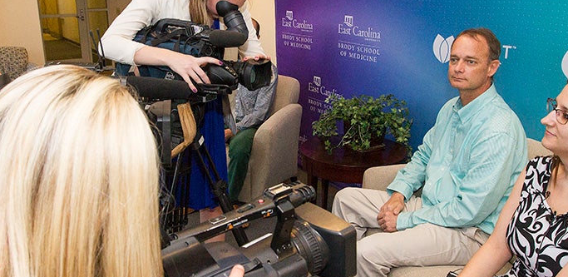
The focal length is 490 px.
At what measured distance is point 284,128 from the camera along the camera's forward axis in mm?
3130

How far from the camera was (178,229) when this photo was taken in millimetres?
2243

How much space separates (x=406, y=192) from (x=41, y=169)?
70.6 inches

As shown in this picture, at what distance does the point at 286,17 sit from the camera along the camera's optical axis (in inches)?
157

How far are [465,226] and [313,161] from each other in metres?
0.96

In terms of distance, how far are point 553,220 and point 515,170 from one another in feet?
1.75

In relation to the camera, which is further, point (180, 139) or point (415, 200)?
point (415, 200)

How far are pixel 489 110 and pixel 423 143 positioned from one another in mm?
457

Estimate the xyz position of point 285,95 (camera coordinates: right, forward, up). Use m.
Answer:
(0.01, 3.46, 0.30)

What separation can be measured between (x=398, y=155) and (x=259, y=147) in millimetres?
853

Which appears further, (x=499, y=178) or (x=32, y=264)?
(x=499, y=178)

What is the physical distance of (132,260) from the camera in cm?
74

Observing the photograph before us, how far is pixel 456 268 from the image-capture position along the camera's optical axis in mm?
1873

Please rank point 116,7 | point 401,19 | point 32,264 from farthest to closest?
1. point 116,7
2. point 401,19
3. point 32,264

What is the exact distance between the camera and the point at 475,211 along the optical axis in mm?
1865

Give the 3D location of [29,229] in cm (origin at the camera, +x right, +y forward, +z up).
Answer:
(-37, 70, -13)

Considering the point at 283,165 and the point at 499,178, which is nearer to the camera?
the point at 499,178

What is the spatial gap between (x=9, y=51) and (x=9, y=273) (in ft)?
20.3

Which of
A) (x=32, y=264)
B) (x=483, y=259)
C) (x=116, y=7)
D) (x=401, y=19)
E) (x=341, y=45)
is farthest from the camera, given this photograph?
(x=116, y=7)

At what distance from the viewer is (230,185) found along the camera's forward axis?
10.2 feet

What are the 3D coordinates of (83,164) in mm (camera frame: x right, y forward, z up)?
(-286, 696, -37)

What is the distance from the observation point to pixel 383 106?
2.91 metres

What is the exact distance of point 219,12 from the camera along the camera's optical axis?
1.80m
